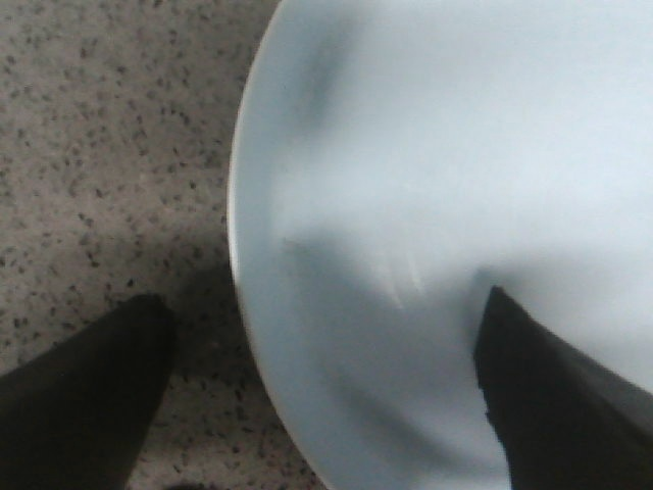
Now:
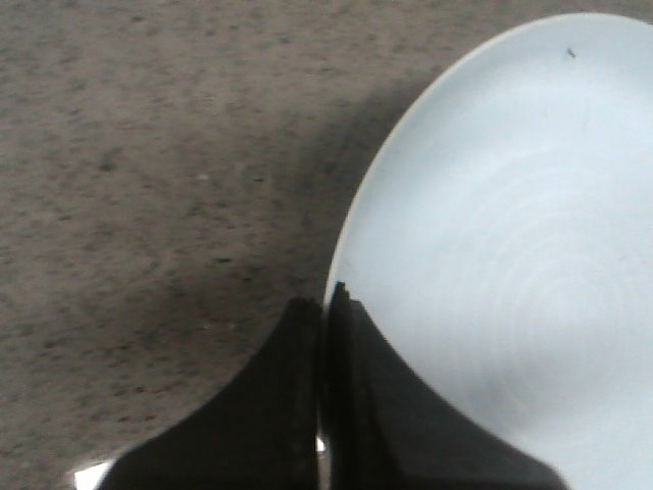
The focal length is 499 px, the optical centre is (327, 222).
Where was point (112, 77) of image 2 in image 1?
out of view
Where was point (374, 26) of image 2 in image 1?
out of view
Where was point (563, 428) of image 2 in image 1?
out of view
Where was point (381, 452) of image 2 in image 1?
on the gripper
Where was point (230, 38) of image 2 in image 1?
out of view
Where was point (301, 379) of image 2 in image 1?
on the gripper
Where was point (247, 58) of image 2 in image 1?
out of view
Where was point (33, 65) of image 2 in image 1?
out of view
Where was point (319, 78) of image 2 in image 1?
out of view
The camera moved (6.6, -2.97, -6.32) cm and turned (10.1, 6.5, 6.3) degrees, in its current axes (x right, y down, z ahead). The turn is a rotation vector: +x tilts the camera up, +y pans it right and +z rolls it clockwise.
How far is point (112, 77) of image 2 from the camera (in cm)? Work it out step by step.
In image 1: out of view, so can't triangulate
Depth ≈ 20.6 cm
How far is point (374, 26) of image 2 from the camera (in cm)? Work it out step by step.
In image 1: out of view, so can't triangulate
Depth ≈ 22.5 cm
